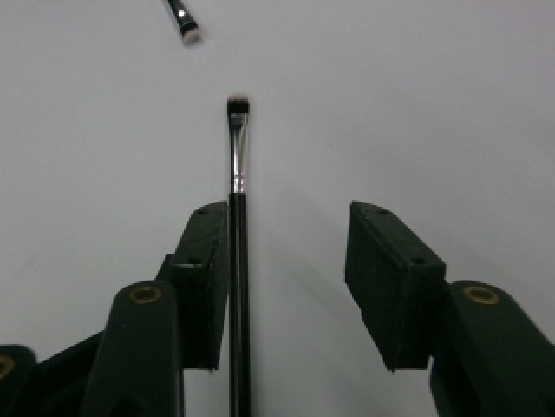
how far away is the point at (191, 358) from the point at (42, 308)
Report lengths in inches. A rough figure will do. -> roughly 4 inches
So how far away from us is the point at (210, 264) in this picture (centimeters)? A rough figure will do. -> Depth: 7 centimeters.
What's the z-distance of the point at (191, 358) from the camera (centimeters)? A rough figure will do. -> Close to 8 centimeters.
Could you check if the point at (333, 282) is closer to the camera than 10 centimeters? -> Nope.
